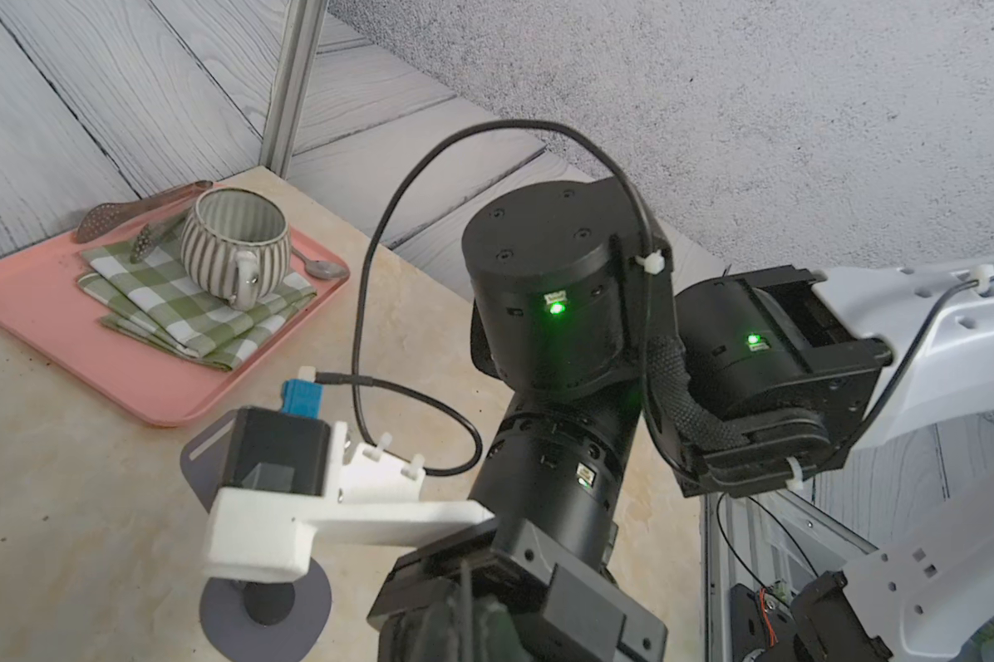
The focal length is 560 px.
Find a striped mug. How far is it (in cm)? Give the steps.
Pixel: (233, 246)
Edge pixels: (202, 288), (270, 202)
Apparent size = sqrt((270 - 202)**2 + (288 - 202)**2) = 110 px
Physical size ~ 10.1 cm
Depth = focal length * physical size / apparent size = 560 * 10.1 / 110 = 51.4 cm
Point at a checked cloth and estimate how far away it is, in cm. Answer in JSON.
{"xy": [184, 325], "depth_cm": 49.2}
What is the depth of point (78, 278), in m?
0.489
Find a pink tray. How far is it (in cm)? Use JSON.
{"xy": [29, 298], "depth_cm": 45.6}
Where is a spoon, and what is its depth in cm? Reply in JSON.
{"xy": [323, 269], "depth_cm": 63.5}
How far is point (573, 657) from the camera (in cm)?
15.6
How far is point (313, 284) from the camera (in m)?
0.618
